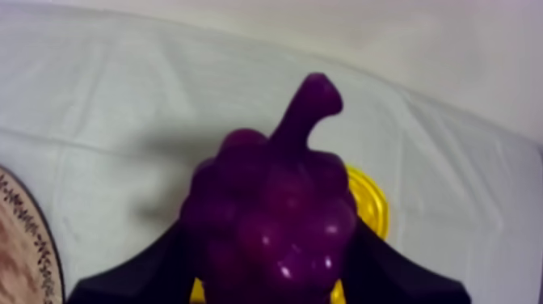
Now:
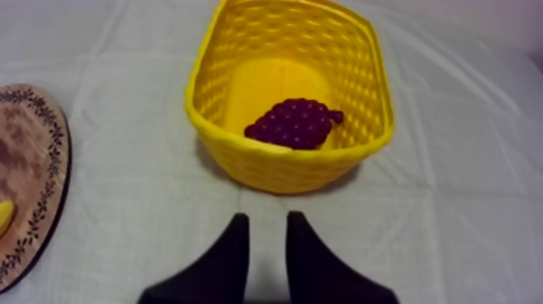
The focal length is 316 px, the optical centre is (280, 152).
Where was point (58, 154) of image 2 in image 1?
[50, 273]
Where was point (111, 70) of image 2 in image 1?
[90, 169]
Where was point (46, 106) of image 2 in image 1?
[25, 208]
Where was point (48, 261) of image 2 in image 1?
out of view
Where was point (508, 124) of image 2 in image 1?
[487, 247]
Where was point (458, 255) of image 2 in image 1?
out of view
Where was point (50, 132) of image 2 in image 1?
[36, 244]
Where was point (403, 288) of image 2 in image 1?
out of view
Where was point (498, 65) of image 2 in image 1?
[507, 170]
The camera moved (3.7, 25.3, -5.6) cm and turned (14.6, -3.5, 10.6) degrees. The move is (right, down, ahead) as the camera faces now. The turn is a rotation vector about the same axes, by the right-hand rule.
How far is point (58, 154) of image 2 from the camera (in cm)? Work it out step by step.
Same point in image 1: (50, 273)
Lens distortion: too large to triangulate
Depth ≈ 29.6 cm
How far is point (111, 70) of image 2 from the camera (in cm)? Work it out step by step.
Same point in image 1: (90, 169)
Lens distortion: too large to triangulate
Depth ≈ 37.2 cm
